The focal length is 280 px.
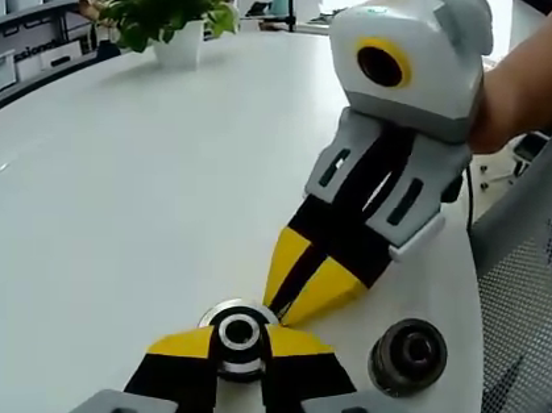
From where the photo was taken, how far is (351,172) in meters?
0.150

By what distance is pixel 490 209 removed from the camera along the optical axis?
0.672ft

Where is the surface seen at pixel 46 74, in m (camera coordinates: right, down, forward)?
(-1.707, -1.013, 1.410)

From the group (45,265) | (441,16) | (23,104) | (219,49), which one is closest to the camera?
(441,16)

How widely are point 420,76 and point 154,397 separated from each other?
5.83 inches

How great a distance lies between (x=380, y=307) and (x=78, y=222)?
245mm

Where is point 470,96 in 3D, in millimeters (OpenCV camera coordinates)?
(87, -47, 95)

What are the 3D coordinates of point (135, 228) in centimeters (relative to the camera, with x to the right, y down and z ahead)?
(-11.0, 1.7, 20.0)

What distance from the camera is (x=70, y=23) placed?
5.389ft

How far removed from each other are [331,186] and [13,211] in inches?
12.46

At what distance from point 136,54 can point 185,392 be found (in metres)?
1.271

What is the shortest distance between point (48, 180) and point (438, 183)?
1.198ft

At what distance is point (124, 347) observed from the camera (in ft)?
0.419

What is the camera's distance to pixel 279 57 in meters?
0.759

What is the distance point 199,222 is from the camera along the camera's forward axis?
8.25 inches

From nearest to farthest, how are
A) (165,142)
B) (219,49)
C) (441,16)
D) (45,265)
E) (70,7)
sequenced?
(441,16) < (45,265) < (165,142) < (219,49) < (70,7)

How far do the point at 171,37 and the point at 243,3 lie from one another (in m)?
4.592

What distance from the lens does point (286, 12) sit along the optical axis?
1583 mm

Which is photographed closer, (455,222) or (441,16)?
(441,16)

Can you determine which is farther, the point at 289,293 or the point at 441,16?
the point at 289,293

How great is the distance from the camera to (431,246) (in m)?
0.199

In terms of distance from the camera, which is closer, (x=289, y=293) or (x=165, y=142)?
(x=289, y=293)

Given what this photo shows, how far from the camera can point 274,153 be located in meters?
0.295
